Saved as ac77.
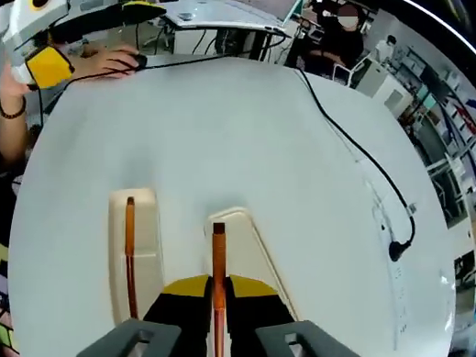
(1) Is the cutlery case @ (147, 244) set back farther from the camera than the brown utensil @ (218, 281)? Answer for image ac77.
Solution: Yes.
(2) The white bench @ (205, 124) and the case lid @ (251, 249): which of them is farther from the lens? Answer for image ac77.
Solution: white bench
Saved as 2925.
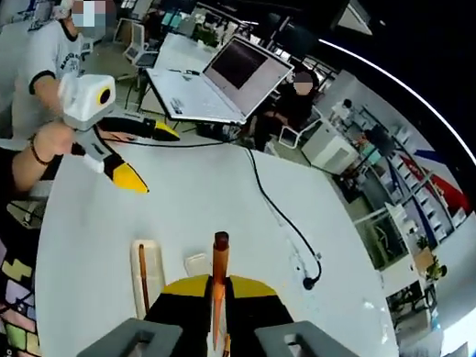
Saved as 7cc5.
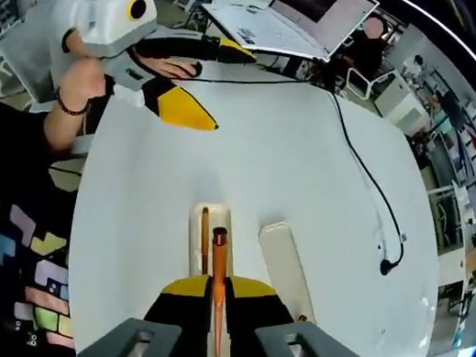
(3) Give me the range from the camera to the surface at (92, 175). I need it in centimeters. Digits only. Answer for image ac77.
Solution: 19.1
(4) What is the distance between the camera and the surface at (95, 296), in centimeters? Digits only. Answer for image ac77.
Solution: 12.6
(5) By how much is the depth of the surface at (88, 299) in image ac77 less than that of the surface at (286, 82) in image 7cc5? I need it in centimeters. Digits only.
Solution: 36.2
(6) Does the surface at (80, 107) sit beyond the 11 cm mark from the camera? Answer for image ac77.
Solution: Yes.
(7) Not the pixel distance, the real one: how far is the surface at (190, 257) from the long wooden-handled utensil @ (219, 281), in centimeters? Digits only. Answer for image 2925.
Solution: 25.2
